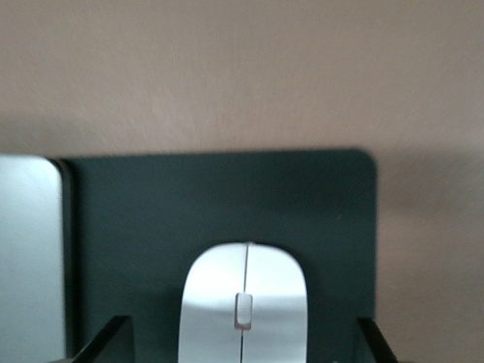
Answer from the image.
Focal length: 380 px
vertical gripper-frame offset to the mouse?
Answer:
0.6 cm up
From the tips of the fingers, how far forward along the approach axis is the mouse?
Answer:
around 1.3 cm
